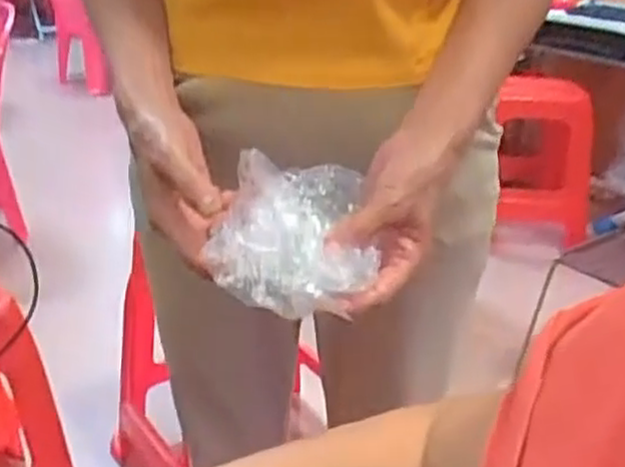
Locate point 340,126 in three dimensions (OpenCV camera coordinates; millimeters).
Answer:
(21, -81, 587)

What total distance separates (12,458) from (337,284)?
1228 mm

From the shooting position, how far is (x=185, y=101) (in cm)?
59.9

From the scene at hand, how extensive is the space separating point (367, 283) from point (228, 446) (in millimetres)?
372

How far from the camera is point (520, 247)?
2.293m

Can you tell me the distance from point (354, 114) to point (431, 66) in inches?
2.67

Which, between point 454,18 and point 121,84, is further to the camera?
point 454,18

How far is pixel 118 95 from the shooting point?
527mm

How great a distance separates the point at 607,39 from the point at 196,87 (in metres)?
1.881

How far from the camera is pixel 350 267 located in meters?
0.463

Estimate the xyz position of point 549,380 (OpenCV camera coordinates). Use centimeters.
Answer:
(7.6, 4.7, 24.9)

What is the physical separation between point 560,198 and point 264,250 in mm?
2153

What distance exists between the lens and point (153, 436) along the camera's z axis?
1.331m

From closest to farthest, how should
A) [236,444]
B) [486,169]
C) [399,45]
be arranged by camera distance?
[399,45], [486,169], [236,444]

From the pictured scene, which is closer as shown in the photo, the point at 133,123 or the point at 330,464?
the point at 330,464

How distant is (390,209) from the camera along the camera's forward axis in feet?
1.589

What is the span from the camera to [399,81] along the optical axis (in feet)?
1.853

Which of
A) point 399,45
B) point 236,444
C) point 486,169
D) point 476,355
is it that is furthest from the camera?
point 476,355

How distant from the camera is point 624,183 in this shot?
2697mm

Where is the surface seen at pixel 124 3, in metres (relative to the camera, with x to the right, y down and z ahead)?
(-0.133, -0.163, 0.547)

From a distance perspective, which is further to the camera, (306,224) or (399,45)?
(399,45)

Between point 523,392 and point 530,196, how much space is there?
2.188 m

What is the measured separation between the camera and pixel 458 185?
0.604 m
